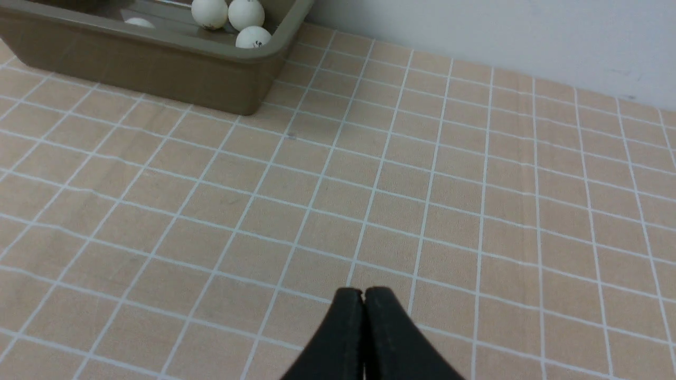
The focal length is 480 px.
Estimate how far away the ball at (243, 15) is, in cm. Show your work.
Physical span ≈ 3.9 cm
Edge pixels: (228, 15), (264, 15)
Span in the image = 264 - 228 = 36 px
Distance from the camera = focal length × physical span / span in the image = 480 × 3.9 / 36 = 52.0 cm
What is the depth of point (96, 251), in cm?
35.0
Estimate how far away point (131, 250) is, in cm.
35.4
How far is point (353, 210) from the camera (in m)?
0.40
